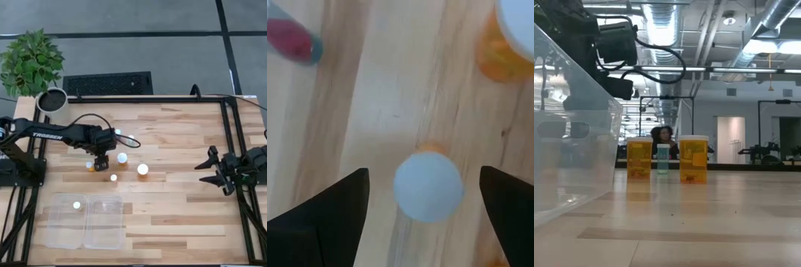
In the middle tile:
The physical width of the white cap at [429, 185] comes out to 1.1 inches.
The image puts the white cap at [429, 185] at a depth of 3.6 inches.
